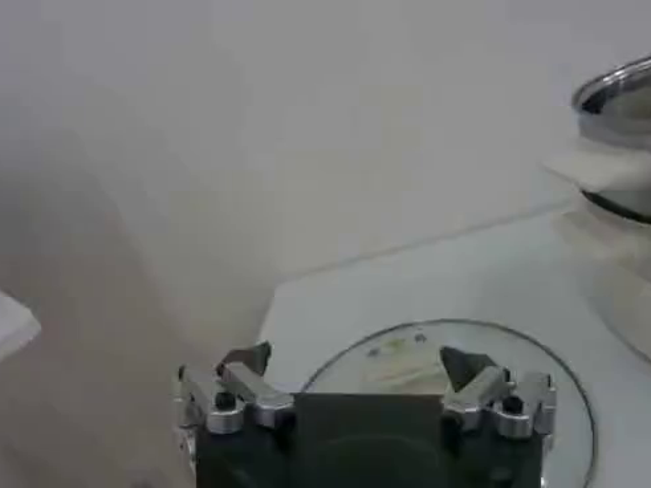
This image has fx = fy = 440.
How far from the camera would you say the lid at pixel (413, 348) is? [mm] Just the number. 479
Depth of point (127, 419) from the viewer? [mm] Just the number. 971
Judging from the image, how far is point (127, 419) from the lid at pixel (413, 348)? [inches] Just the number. 30.5
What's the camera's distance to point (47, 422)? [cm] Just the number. 100.2
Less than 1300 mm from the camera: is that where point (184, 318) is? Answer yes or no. yes
